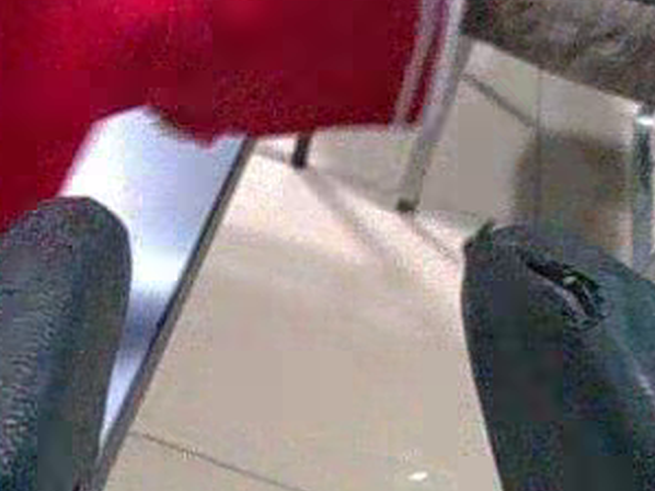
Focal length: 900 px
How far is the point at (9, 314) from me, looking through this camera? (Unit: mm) Approximately 70 millimeters.
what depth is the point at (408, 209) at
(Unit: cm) Approximately 114.2 centimeters.
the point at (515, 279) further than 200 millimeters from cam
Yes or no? No.
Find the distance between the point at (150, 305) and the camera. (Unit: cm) Approximately 24.0 centimeters.
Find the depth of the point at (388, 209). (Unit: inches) Approximately 44.7 inches.
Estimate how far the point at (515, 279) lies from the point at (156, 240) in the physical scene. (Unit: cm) Approximately 17.8 centimeters.
